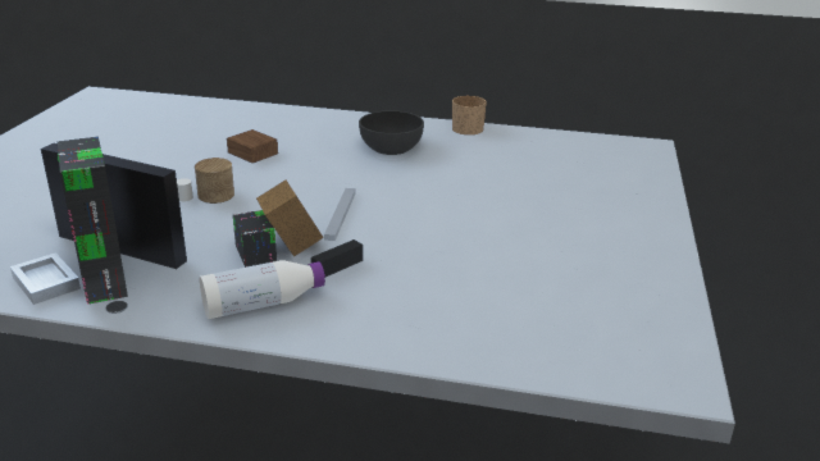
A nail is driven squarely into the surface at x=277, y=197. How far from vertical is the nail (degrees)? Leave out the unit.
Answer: 26
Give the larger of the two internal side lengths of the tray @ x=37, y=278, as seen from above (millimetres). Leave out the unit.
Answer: 60
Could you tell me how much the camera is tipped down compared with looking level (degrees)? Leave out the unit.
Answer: 28
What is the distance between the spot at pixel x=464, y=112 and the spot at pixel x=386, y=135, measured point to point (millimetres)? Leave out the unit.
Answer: 182
